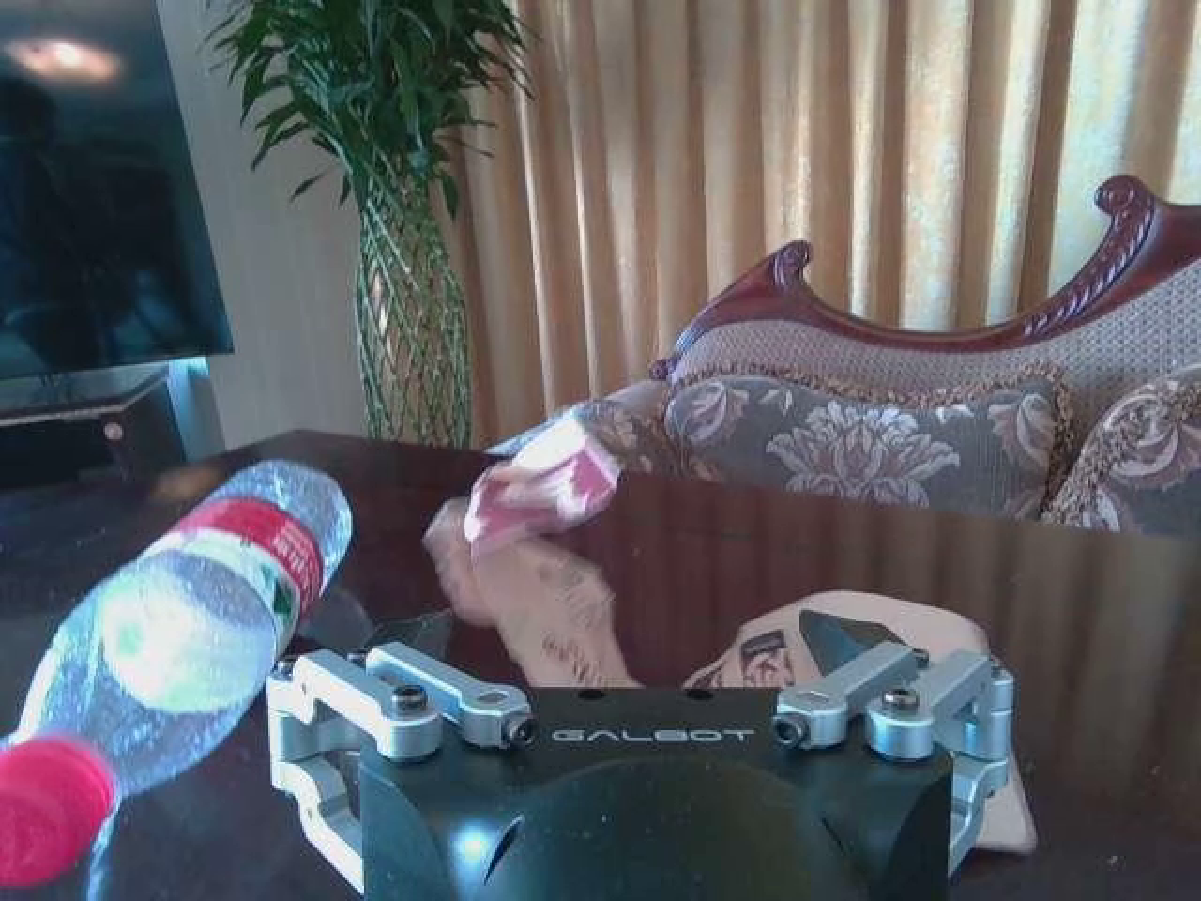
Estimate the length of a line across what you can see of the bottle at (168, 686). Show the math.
Real size: about 6.0 cm
Edge pixels: (88, 596), (218, 741)
Size in pixels = sqrt((218 - 88)^2 + (741 - 596)^2) = 195 px
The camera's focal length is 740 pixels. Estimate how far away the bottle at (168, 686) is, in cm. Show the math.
Distance from the camera = focal length * real size / size in pixels = 740 * 6.0 / 195 = 22.8 cm
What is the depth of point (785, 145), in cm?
200.2
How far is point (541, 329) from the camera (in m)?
2.55
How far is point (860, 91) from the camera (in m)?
1.86
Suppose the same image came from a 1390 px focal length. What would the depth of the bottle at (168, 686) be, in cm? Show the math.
Distance from the camera = focal length * real size / size in pixels = 1390 * 6.0 / 195 = 42.8 cm
